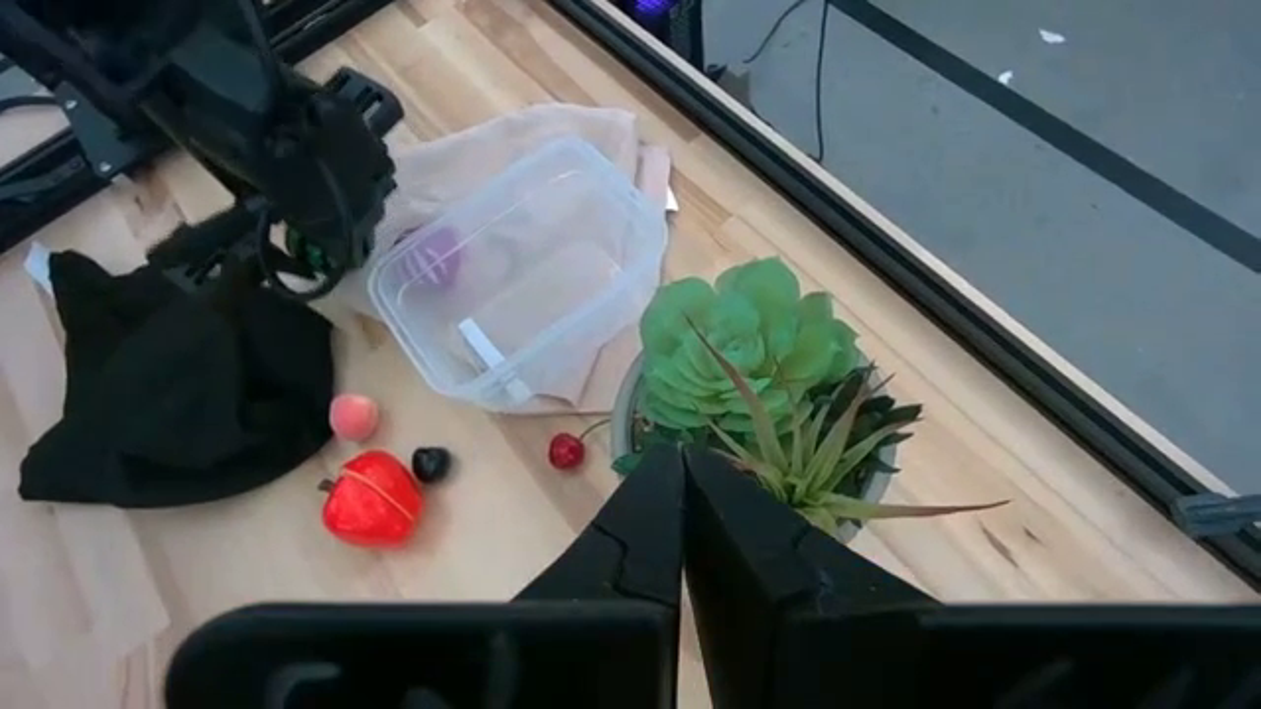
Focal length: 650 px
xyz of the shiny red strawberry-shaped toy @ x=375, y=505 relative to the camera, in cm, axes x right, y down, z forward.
(-15.2, 8.6, 38.6)
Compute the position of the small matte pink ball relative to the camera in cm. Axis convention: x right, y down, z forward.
(-18.7, 3.4, 43.5)
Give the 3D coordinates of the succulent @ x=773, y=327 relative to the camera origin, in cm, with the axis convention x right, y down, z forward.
(6.4, -1.5, 28.1)
